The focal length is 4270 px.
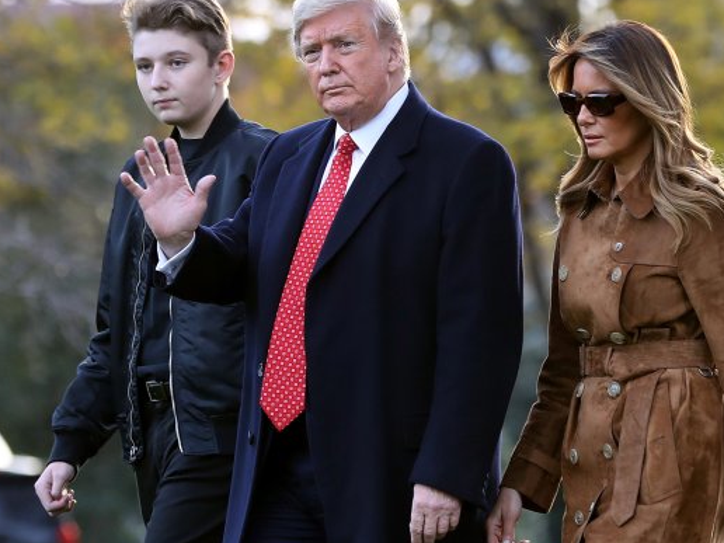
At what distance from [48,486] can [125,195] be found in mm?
837

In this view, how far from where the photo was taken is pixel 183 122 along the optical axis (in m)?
11.1

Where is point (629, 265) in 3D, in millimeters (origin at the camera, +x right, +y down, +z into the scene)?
(593, -12, 9463)

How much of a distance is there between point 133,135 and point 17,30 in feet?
42.1

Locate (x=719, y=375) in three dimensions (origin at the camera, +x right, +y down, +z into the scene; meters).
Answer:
(0.78, 0.23, 9.27)

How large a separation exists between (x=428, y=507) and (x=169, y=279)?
1006 mm

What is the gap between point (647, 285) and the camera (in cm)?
943

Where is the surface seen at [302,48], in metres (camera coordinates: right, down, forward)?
(-0.13, -0.50, 9.64)

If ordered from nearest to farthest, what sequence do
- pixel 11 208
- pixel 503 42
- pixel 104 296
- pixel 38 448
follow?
pixel 104 296, pixel 503 42, pixel 11 208, pixel 38 448

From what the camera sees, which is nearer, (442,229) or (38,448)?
(442,229)

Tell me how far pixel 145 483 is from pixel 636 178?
201 cm

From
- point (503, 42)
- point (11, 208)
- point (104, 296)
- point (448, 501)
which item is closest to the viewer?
point (448, 501)

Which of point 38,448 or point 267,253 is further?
point 38,448

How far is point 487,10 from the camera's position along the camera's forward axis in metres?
33.9

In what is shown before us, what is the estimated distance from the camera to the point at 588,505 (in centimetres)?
943

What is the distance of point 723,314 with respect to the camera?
9.24 m

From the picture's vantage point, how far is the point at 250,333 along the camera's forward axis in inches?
394

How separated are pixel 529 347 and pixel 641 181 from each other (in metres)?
31.2

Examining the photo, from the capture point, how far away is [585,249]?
973 centimetres

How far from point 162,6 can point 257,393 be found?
1597mm

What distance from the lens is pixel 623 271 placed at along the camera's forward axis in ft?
31.0

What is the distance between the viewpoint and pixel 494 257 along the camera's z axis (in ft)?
30.9

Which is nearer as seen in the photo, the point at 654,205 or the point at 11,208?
the point at 654,205
